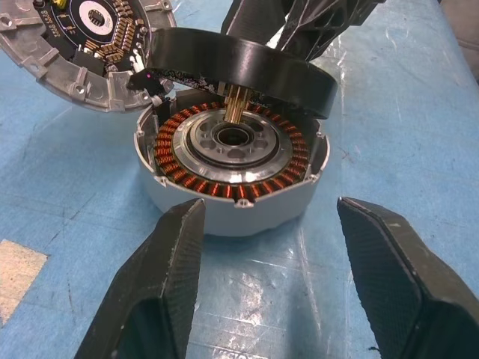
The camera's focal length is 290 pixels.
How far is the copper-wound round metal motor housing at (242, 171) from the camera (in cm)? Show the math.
True size: about 8.6 cm
Edges: (135, 145), (314, 189)
Size in pixels = sqrt((314 - 135)^2 + (189 - 145)^2) = 184 px
Depth = focal length * true size / size in pixels = 290 * 8.6 / 184 = 13.6 cm
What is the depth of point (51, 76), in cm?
11.9
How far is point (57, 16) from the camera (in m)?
0.124
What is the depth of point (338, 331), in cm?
12.3
